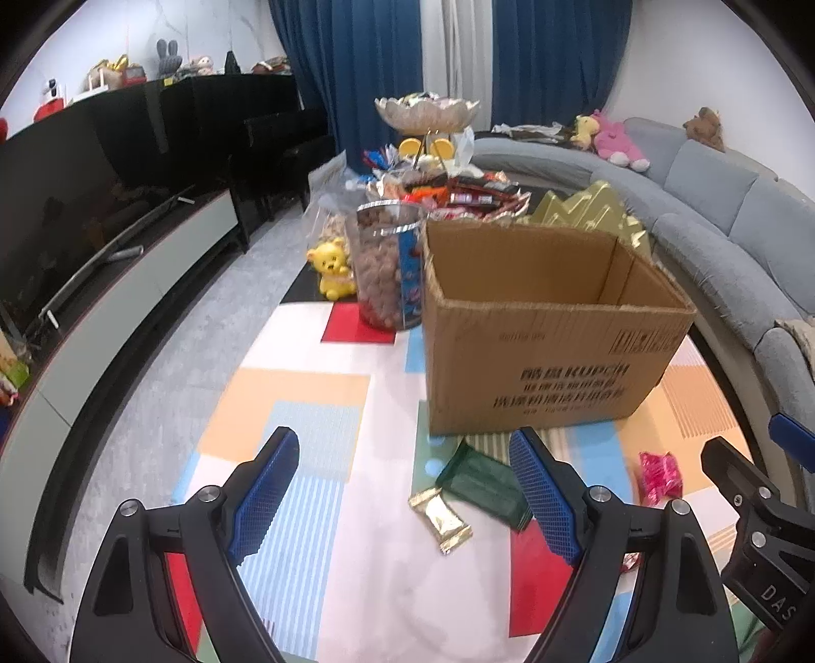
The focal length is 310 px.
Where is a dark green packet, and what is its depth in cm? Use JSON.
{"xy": [473, 477], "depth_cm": 24.8}
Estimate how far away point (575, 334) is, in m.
0.193
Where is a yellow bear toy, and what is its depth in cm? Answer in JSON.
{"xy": [329, 258], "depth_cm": 42.0}
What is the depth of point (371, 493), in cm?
25.2
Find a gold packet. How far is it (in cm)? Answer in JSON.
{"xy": [451, 530], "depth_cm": 21.9}
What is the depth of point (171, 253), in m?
0.988
